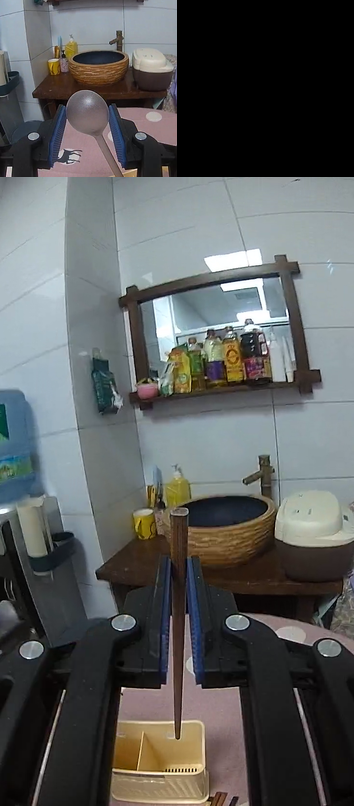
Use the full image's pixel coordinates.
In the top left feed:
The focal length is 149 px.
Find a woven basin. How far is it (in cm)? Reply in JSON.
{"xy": [98, 67], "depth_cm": 78.8}
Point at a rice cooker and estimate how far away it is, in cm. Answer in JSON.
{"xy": [151, 70], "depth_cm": 70.0}
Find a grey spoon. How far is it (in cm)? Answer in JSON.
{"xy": [87, 111], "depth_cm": 11.9}
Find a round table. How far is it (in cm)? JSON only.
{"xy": [172, 126], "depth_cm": 48.9}
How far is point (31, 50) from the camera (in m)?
0.870
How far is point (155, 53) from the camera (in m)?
0.779
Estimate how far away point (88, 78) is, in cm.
83.6
